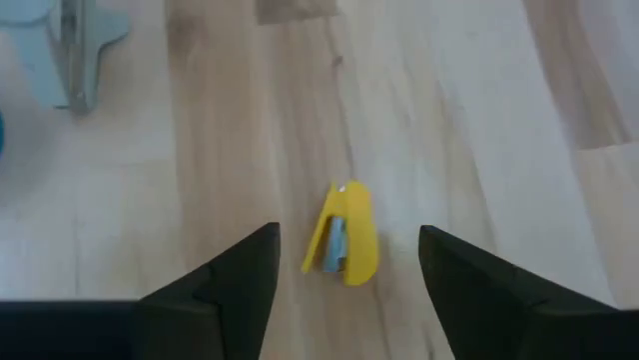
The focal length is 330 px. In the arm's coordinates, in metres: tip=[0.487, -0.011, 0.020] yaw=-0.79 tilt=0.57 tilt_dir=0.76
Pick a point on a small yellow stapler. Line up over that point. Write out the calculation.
Small yellow stapler: pixel (344, 243)
Spot straight below the gripper: (345, 238)
Error right in the image ≈ 0.000 m
Error up in the image ≈ -0.001 m
Image right, in the arm's axes = (cos(yaw), sin(yaw)) = (cos(-0.79), sin(-0.79)) = (0.704, -0.710)
Image up, in the arm's axes = (-sin(yaw), cos(yaw)) = (0.710, 0.704)
Move = error right · image right + error up · image up = 0.000 · (0.704, -0.710) + (-0.001) · (0.710, 0.704) = (-0.001, -0.001) m
New position = tip + move = (0.487, -0.011) + (-0.001, -0.001) = (0.486, -0.012) m
Length of the move = √((-0.001)² + (-0.001)²) = 0.001 m
Already lined up (within 0.02 m)? 0.001 < 0.02, so yes
